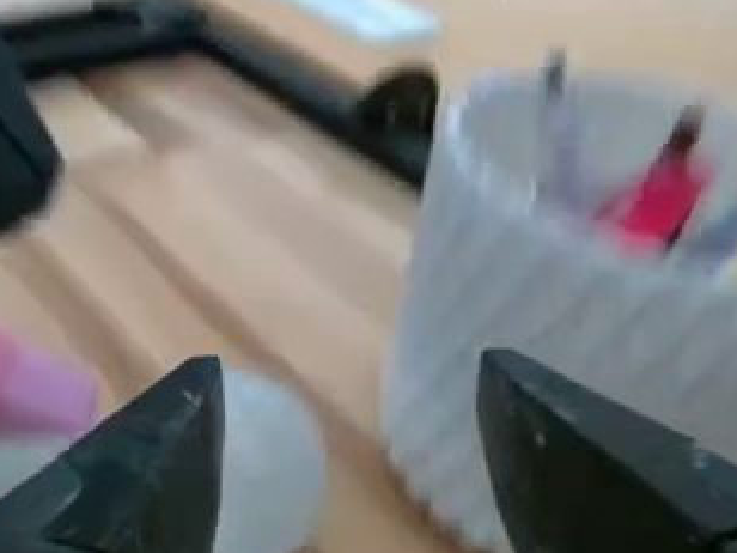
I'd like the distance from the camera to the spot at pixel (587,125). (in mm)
257 mm
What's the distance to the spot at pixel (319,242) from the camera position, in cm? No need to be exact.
37 cm
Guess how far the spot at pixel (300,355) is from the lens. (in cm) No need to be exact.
31 cm
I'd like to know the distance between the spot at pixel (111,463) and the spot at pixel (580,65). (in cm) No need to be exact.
60 cm
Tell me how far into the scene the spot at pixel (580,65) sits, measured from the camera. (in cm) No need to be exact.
62 cm
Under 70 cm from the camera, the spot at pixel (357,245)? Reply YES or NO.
YES
